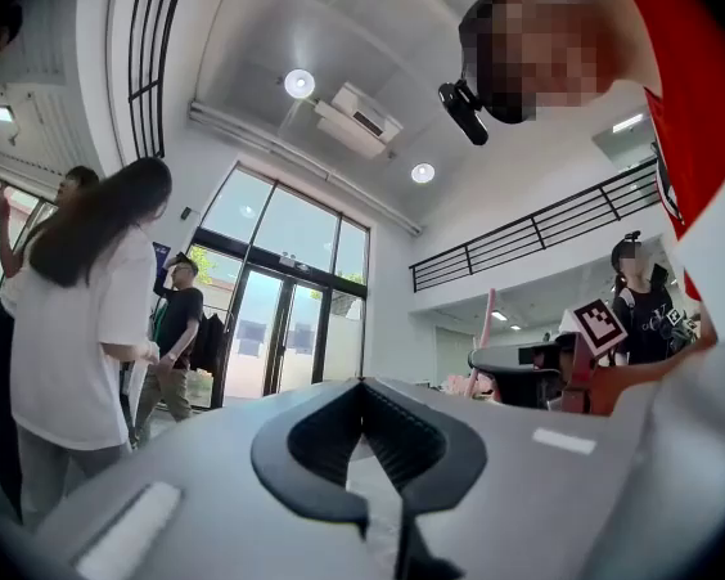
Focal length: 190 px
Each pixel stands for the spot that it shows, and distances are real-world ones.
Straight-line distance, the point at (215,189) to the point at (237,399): 11.1 feet.
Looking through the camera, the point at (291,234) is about 12.0 feet away.
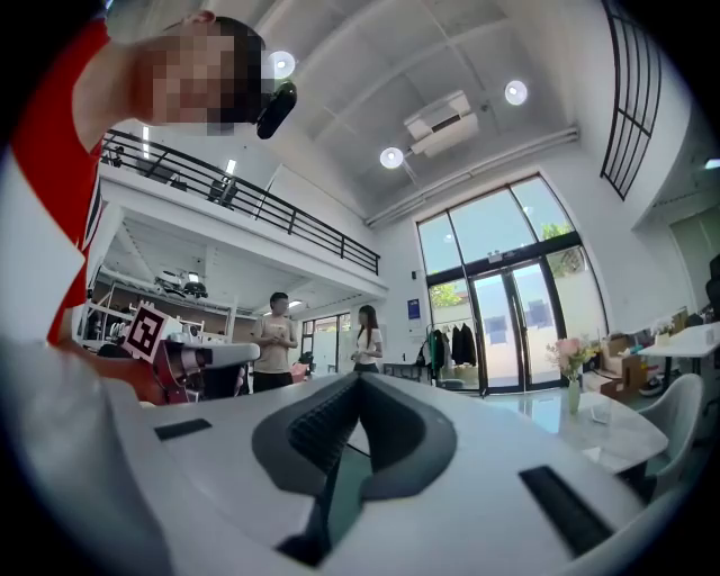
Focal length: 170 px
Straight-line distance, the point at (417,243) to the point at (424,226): 2.3 feet.
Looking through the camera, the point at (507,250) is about 9.4 feet away.
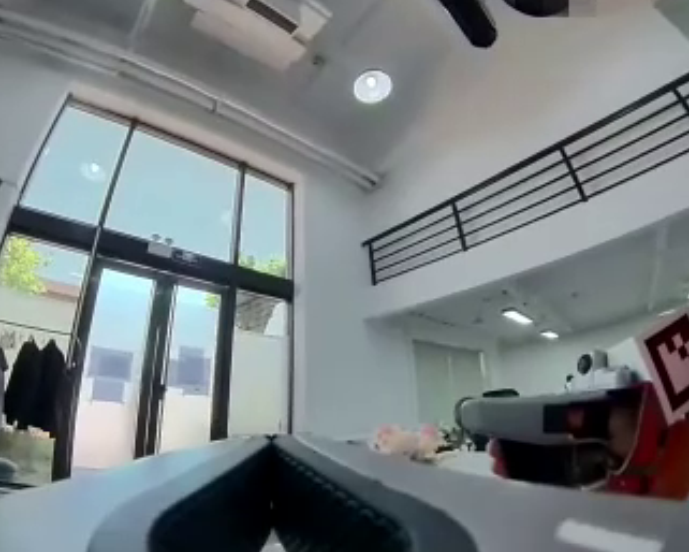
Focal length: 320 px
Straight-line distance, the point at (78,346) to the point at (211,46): 14.2 feet.
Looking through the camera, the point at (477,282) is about 13.2 feet away.
